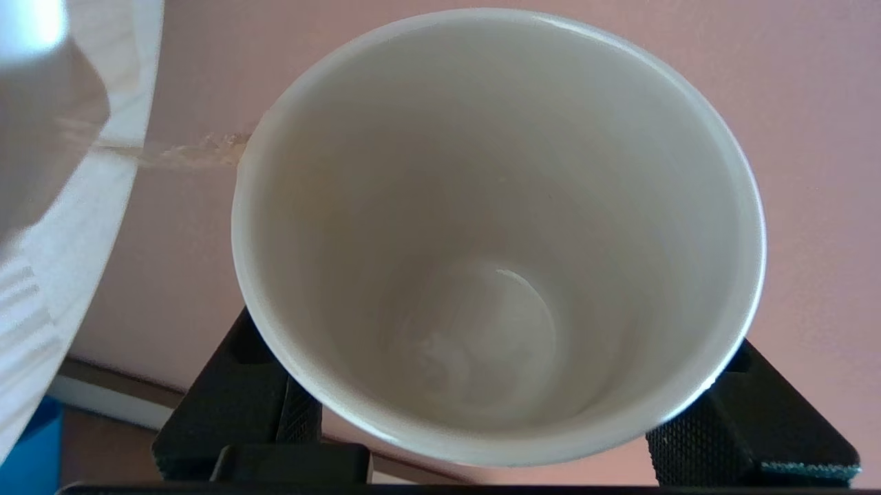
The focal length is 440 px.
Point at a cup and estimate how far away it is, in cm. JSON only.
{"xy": [495, 227], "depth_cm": 12.6}
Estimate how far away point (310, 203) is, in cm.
8.5
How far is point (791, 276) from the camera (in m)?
0.278
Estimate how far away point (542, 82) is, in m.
0.083
